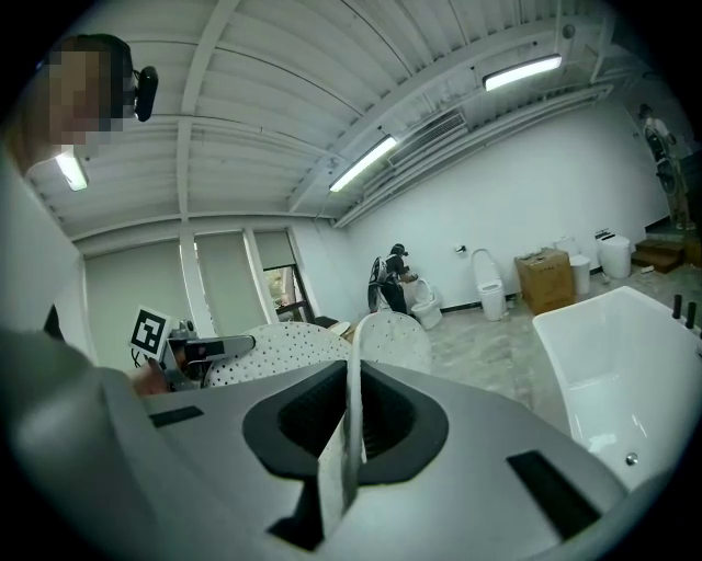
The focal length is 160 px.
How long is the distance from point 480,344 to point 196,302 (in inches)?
143.62

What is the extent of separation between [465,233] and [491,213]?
56.9 cm

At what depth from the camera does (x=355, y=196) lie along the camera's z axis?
3513 mm

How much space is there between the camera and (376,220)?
3.572 meters

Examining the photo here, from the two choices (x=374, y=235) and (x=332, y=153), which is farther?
(x=374, y=235)

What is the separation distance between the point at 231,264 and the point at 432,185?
3762 mm

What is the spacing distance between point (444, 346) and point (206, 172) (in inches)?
146.59

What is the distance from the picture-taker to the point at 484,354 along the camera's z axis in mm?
1334

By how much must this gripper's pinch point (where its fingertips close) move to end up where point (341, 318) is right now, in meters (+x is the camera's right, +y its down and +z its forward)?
(-0.100, 0.791, 3.274)

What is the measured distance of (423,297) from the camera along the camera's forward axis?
281.5cm

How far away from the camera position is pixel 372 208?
11.587ft

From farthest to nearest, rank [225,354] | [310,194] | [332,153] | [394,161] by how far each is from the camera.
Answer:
1. [310,194]
2. [394,161]
3. [332,153]
4. [225,354]

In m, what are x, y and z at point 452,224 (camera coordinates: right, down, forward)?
(1.873, -0.954, 2.574)

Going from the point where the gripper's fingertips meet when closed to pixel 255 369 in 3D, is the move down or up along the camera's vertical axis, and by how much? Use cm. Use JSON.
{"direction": "down", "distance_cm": 11.0}

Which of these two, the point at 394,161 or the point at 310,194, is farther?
the point at 310,194

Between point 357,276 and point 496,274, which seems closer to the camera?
point 496,274

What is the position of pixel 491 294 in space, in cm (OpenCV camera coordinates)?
(192.4, 21.8, 178.0)

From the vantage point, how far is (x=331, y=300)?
334.4 centimetres

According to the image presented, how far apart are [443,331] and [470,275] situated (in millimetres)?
1137

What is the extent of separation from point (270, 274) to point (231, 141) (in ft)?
6.960

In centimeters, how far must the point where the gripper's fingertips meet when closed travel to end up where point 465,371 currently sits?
181.1

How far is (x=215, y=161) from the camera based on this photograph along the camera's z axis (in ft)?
4.622

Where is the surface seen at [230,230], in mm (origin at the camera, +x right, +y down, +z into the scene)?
(-1935, -789, 2389)

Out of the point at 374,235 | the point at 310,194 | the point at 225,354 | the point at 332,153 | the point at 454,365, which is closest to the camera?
the point at 225,354

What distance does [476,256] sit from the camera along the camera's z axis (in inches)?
88.31

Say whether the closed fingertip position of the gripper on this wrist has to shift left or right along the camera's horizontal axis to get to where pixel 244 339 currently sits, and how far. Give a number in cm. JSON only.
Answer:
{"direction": "left", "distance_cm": 17.2}

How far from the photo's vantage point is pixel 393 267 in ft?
8.437
